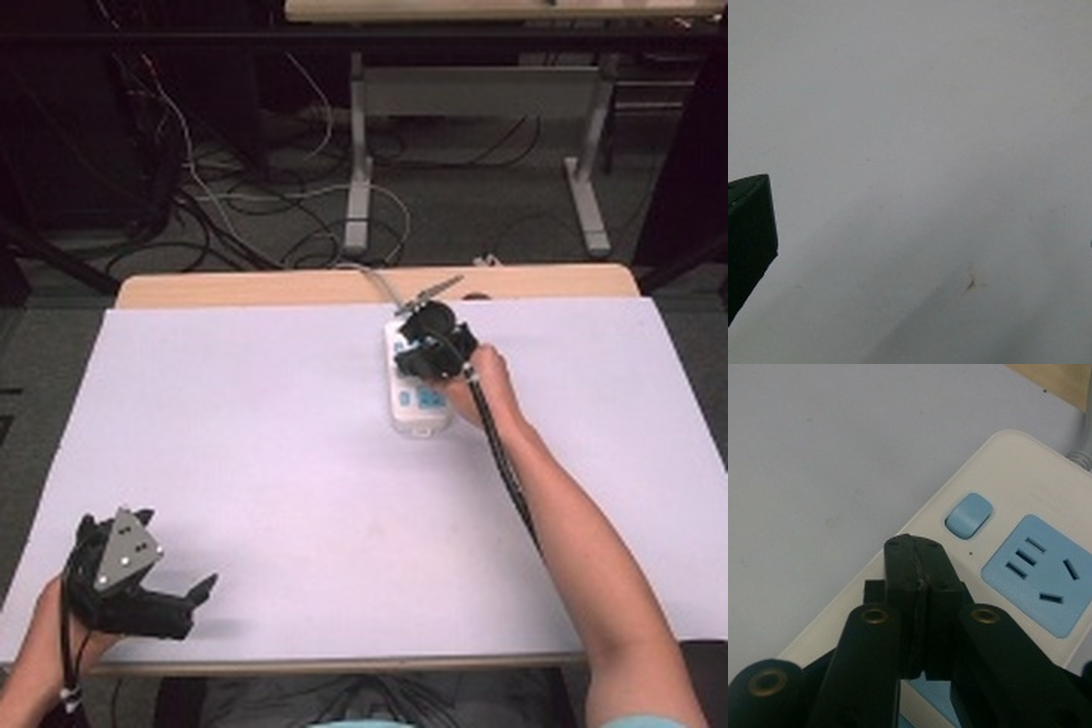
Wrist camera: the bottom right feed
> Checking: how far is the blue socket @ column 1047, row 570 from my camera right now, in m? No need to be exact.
around 0.11 m
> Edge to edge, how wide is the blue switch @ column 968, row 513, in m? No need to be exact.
around 0.01 m
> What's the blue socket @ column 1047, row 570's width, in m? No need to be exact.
around 0.03 m
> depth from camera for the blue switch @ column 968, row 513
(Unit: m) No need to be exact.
around 0.12 m
